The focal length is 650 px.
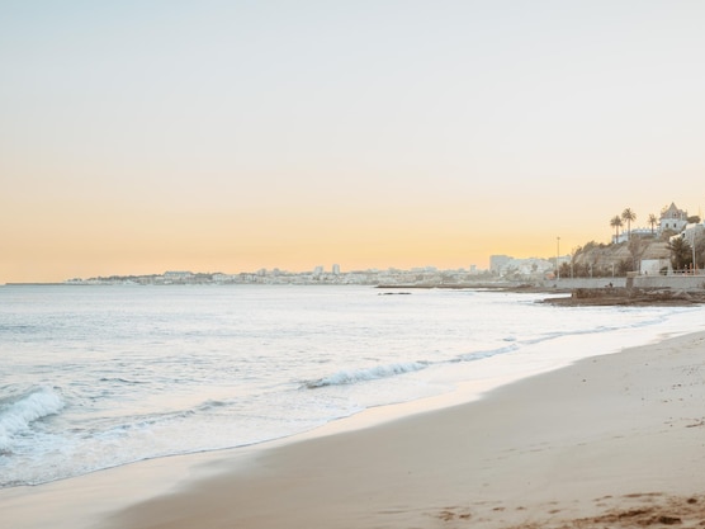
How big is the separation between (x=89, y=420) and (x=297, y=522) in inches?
316

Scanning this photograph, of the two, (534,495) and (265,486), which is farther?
(265,486)

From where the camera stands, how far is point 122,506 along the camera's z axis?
278 inches

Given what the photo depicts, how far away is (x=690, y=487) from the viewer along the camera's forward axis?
17.8 ft

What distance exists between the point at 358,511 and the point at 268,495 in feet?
4.68

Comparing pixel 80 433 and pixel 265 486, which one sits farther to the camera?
pixel 80 433

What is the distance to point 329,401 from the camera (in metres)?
14.2

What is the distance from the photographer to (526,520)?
16.9 feet

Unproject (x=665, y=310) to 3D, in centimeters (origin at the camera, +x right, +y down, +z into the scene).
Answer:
(2636, 386, 5447)

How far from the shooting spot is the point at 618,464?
671 cm

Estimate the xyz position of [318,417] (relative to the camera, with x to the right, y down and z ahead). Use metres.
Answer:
(-0.63, 2.88, 12.26)

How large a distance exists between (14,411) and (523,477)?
995cm

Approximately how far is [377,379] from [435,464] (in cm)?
987

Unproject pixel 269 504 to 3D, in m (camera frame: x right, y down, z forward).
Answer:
(-0.86, 2.48, 6.80)

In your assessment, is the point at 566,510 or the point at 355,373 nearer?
the point at 566,510

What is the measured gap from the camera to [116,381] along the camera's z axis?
1823 centimetres

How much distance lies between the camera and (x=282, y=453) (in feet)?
30.7

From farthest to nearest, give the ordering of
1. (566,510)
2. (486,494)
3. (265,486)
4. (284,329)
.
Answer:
1. (284,329)
2. (265,486)
3. (486,494)
4. (566,510)

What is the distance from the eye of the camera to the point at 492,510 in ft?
18.5

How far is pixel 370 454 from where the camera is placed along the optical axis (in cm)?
892

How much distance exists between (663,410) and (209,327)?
3690cm

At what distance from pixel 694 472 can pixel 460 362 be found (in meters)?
15.7

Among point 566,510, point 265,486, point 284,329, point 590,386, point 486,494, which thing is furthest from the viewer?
point 284,329
